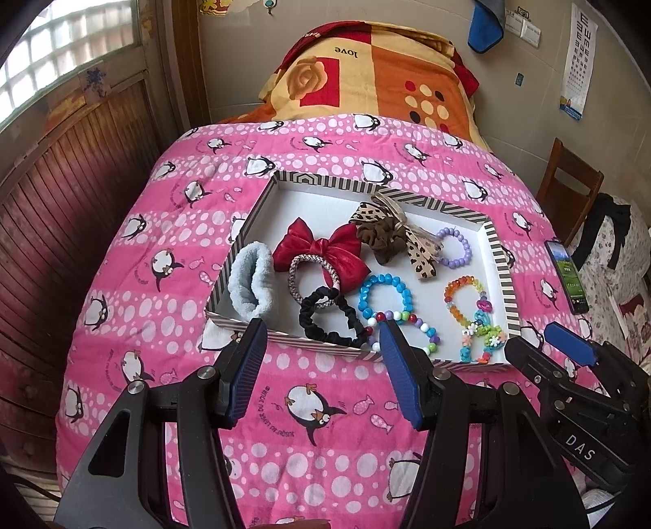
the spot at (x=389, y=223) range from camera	305 millimeters
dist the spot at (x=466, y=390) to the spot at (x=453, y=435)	21 millimeters
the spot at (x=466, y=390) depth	66 millimeters
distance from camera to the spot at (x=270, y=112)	527 millimeters
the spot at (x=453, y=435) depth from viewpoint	50 millimeters
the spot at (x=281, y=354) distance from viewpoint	227 millimeters
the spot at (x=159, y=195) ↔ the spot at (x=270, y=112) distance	354 millimeters
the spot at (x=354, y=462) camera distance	171 millimeters
